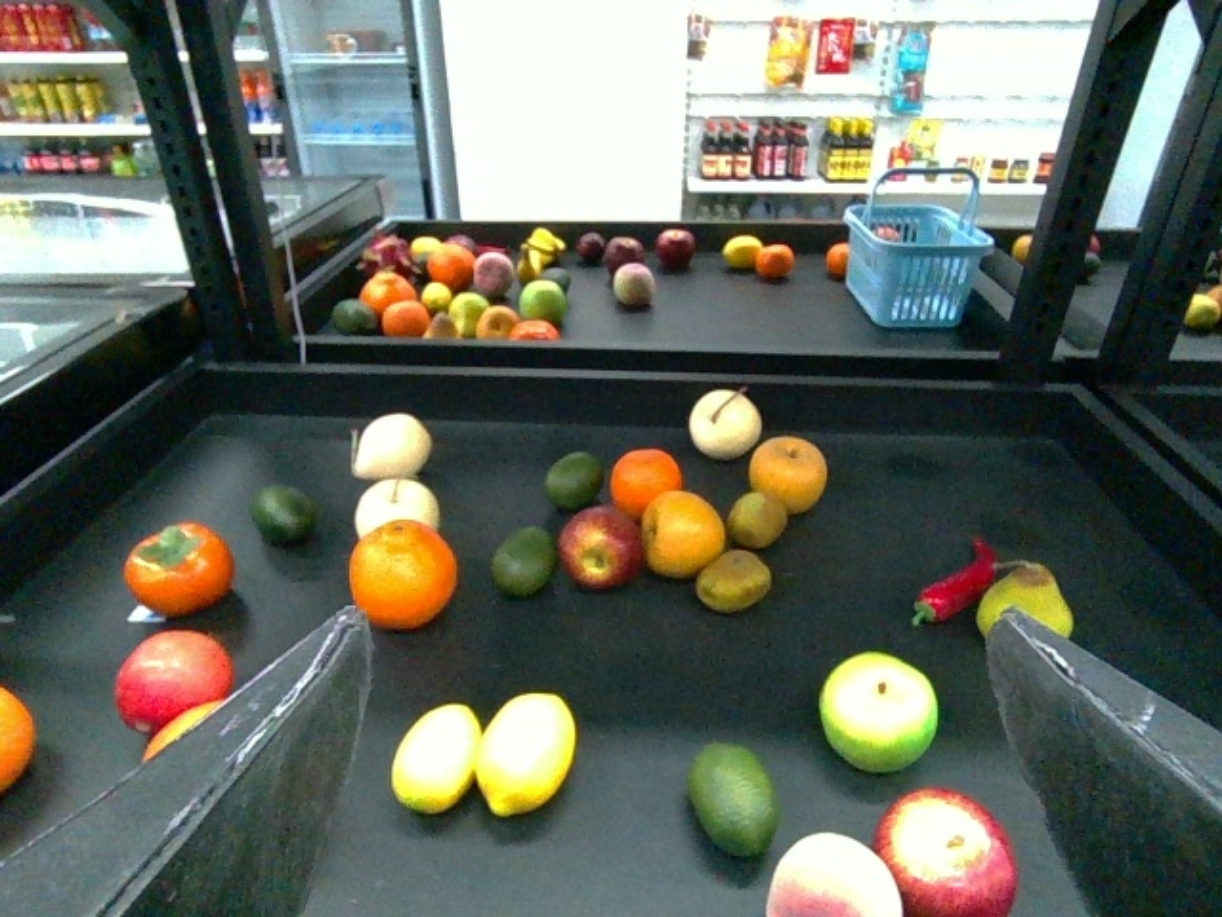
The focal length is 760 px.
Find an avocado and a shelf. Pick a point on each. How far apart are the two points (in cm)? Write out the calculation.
Avocado: at (732, 799), depth ~ 49.5 cm
Shelf: at (189, 480), depth ~ 90.1 cm
Offset across the image ~ 61.6 cm
Depth offset = 90.1 - 49.5 = 40.6 cm
Total distance = sqrt(offset across the image**2 + depth offset**2) = sqrt(61.6**2 + 40.6**2) = 73.8 cm
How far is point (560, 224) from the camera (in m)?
1.737
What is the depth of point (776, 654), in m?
0.661
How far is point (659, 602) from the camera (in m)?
0.716
